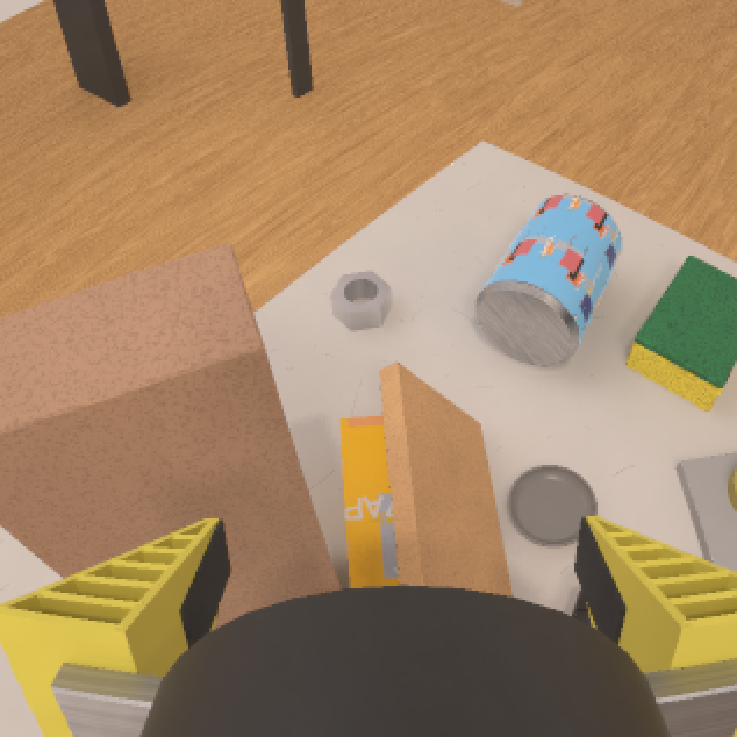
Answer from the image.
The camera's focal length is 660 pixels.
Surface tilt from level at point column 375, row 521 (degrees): 0 deg
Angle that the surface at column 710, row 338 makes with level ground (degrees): 0 deg
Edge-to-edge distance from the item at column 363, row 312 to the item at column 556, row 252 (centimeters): 6.7 cm
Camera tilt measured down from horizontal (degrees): 52 deg
